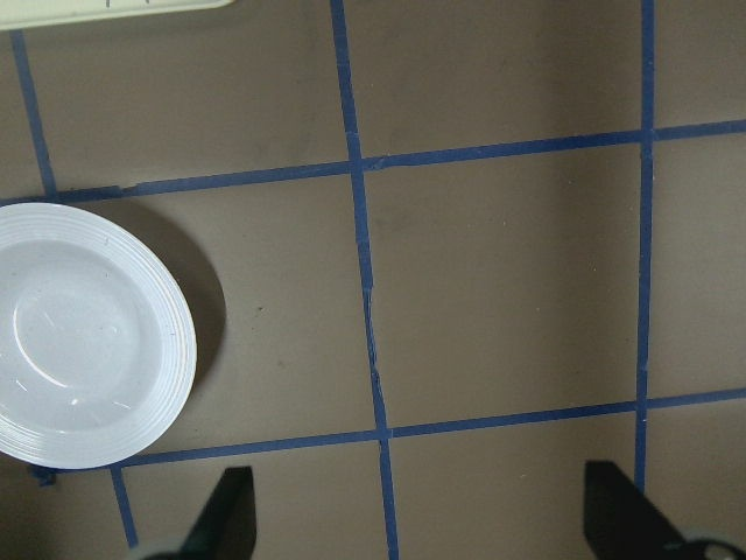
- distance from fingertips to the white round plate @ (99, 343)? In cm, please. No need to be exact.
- About 38 centimetres
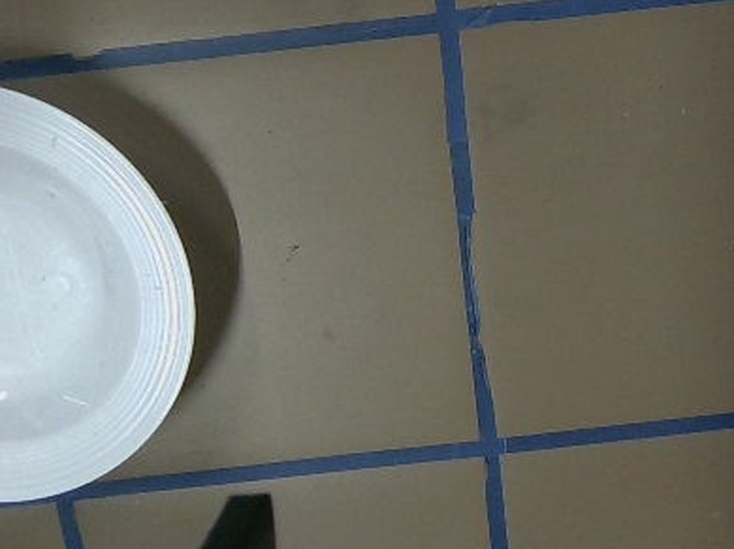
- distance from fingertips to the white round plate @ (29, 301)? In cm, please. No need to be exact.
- About 39 centimetres
